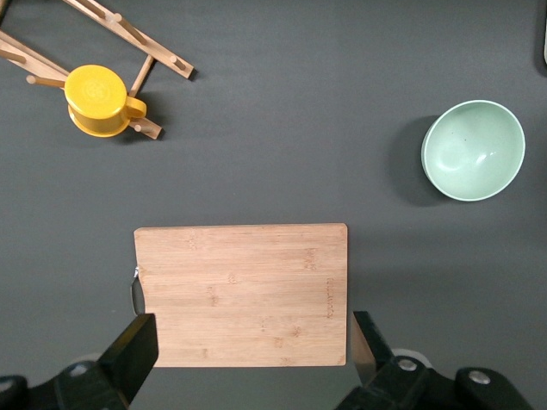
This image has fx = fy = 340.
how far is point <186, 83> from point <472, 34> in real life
approximately 16.5 inches
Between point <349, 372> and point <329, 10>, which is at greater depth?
point <349, 372>
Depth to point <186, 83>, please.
approximately 19.5 inches
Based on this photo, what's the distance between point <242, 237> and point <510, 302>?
approximately 17.7 inches
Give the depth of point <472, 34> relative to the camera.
approximately 18.6 inches
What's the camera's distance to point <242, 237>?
approximately 20.3 inches
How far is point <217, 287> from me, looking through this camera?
approximately 21.0 inches
